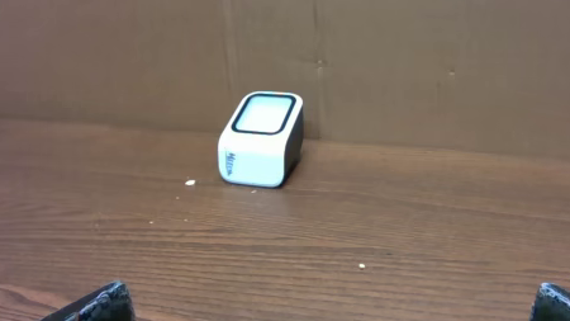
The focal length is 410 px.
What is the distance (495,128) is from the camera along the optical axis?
56.2 centimetres

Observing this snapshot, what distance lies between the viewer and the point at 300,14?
593 mm

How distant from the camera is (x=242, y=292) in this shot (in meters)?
0.37

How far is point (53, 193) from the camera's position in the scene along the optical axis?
561 millimetres

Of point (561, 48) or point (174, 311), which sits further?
point (561, 48)

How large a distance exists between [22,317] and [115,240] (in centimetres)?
10.9

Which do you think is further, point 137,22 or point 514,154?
point 137,22

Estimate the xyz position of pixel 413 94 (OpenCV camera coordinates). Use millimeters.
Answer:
(189, -97, 584)

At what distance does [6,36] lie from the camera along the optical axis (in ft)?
2.62

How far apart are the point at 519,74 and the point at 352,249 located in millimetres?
344

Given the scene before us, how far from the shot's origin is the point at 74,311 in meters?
0.08

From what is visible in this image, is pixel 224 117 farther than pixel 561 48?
Yes

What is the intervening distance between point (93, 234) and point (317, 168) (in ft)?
0.92

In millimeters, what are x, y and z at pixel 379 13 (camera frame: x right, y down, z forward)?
(132, -204, 554)

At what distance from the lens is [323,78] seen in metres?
0.62

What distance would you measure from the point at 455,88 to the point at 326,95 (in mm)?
192

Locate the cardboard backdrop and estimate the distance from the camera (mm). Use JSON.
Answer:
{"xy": [436, 31], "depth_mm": 538}

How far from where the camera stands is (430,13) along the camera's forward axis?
0.53 meters
